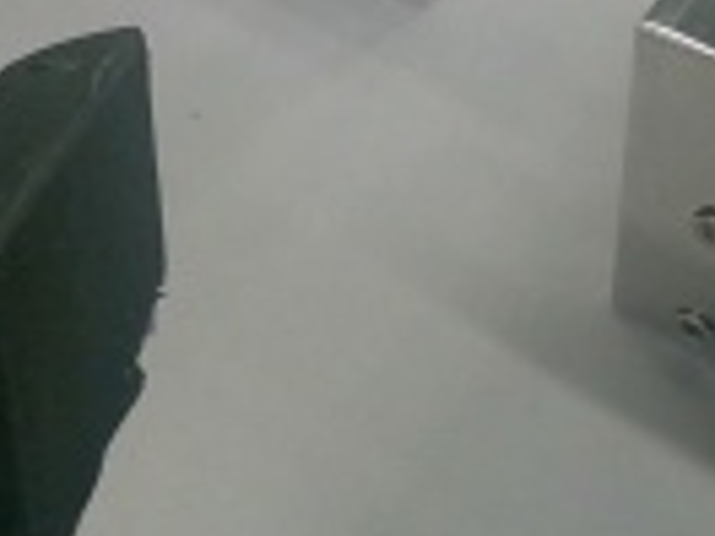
distance camera to the point at (371,370): 20.9 cm.
range to the point at (284,446): 20.4 cm.
range the point at (430,376) to the point at (371,370): 1.1 cm.
range the point at (387,268) to the point at (387,473): 3.9 cm.
farther item, the point at (387,473) vs the point at (490,154): The point at (490,154).
depth to the point at (576,435): 19.8 cm.
the point at (490,154) ↔ the point at (576,435) distance: 6.0 cm.
